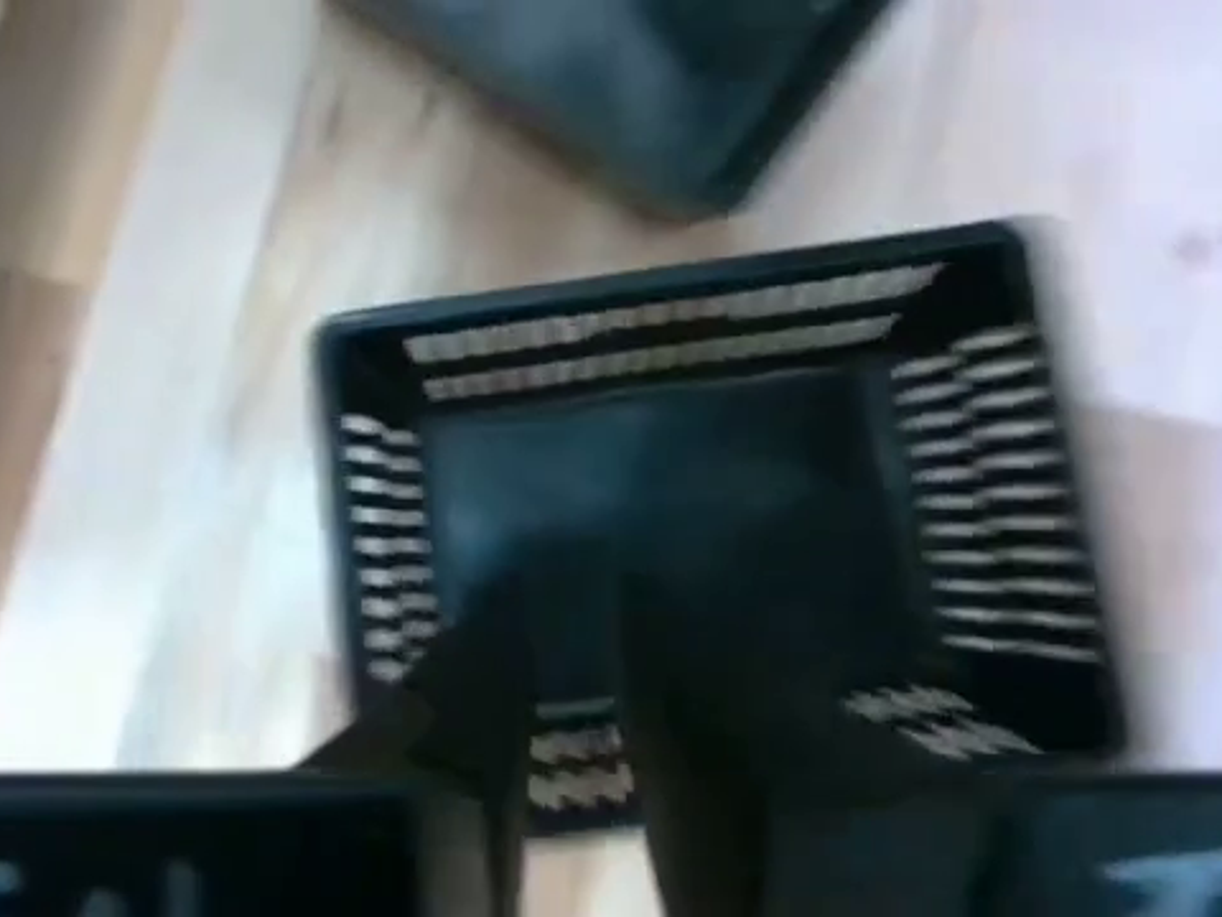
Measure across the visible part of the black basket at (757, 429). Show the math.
Actual span ≈ 15.7 cm
Edges: (341, 588), (1074, 484)
Apparent span = √((1074 - 341)² + (588 - 484)²) = 740 px
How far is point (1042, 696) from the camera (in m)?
0.182
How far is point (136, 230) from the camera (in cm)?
23.7
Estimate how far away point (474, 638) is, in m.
0.084
